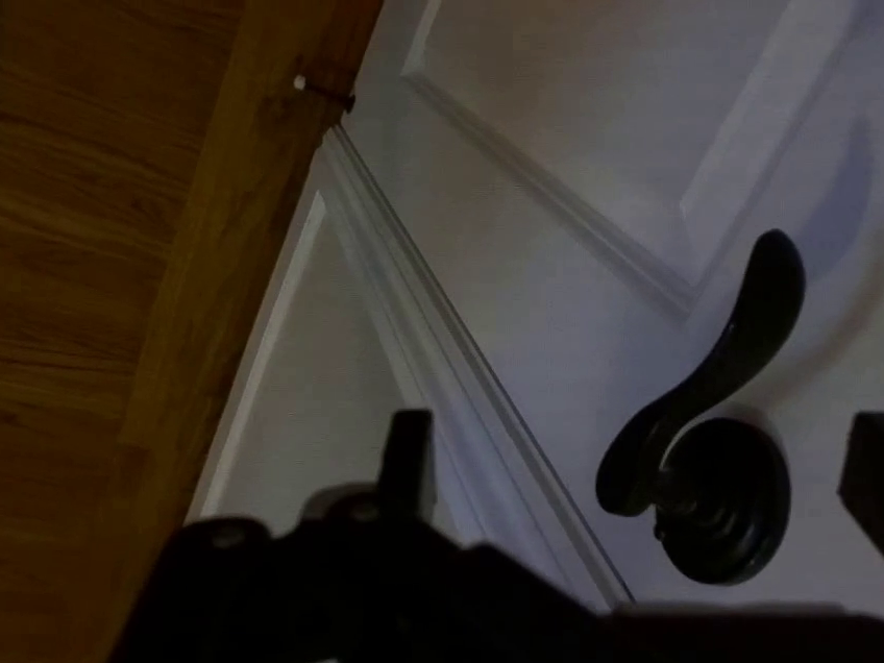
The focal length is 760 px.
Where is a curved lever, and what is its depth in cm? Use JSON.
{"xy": [771, 293], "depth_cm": 23.5}
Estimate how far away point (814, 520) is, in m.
0.27
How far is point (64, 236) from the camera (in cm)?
102.9
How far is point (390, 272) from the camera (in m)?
0.69
